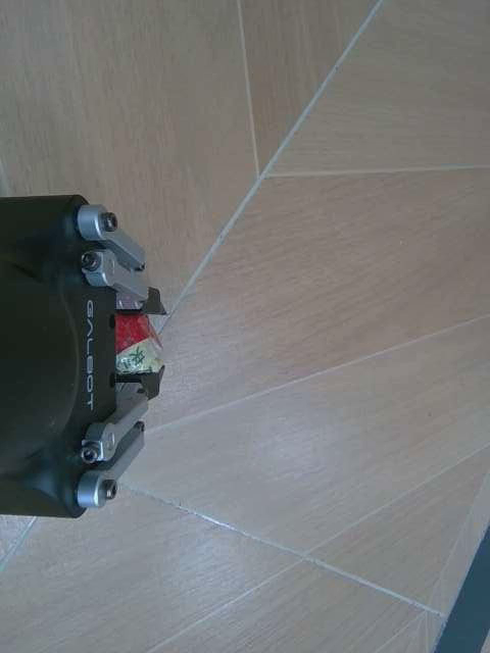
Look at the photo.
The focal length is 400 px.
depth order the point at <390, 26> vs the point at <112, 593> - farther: The point at <390, 26>.
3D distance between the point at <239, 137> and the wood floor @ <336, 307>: 5.1 inches.
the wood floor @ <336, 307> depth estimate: 11.1 inches.
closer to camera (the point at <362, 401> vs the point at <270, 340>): The point at <270, 340>.
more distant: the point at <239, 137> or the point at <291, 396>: The point at <291, 396>.
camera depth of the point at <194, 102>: 8.6 inches.
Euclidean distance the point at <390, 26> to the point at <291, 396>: 10.5 inches.
